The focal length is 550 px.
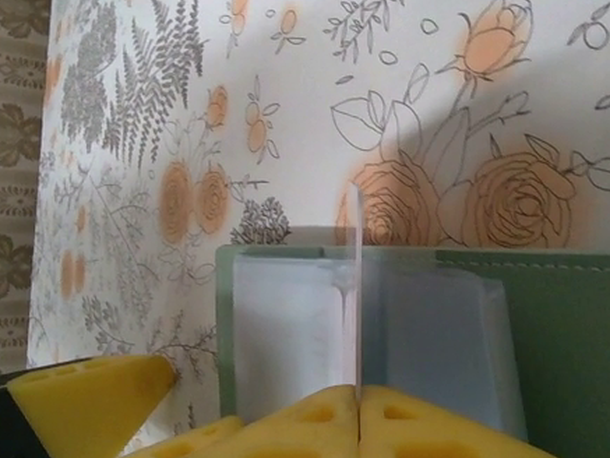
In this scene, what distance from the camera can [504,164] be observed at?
0.114m

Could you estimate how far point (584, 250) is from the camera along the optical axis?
97 mm

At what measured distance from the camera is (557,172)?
10.4cm

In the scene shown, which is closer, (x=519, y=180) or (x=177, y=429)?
(x=519, y=180)

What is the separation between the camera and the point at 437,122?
13.1 centimetres

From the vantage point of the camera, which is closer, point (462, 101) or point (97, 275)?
point (462, 101)

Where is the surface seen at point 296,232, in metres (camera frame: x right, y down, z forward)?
(-0.002, 0.001, 0.179)

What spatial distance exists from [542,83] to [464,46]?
0.080 ft

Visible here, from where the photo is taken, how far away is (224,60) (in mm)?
229

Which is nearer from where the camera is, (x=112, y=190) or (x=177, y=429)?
(x=177, y=429)

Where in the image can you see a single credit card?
[358,303]

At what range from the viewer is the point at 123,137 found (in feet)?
1.107

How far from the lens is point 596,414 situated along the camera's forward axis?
0.307 feet

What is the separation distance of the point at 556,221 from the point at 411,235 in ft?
0.131

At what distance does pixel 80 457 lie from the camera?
233 mm

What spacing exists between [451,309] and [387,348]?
17mm

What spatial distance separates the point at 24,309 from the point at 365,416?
2.069 ft

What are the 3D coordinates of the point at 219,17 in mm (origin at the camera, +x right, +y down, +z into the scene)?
(-37, -91, 235)
